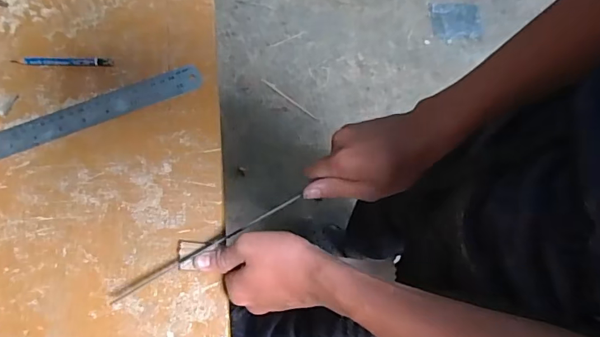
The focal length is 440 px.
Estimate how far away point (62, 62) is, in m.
0.463
